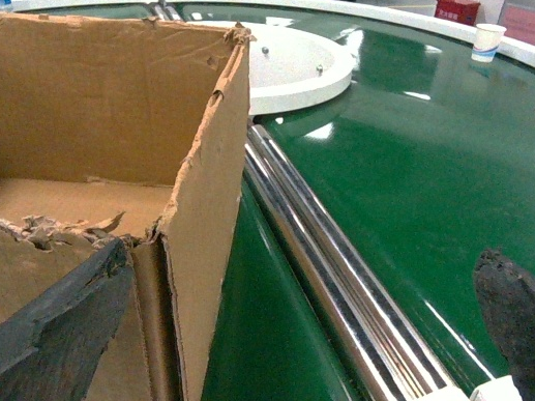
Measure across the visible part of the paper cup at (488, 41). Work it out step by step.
Physical size ≈ 9.7 cm
Endpoints: (485, 61), (491, 24)
Size in the image = √((491 − 485)² + (61 − 24)²) = 37 px
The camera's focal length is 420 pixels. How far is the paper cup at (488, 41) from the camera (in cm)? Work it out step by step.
Depth = focal length × physical size / size in the image = 420 × 9.7 / 37 = 110.1 cm
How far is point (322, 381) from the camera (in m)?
0.323
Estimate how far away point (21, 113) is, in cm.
46.0
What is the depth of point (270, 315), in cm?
37.3
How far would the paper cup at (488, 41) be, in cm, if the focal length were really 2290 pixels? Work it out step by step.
Depth = focal length × physical size / size in the image = 2290 × 9.7 / 37 = 600.4 cm
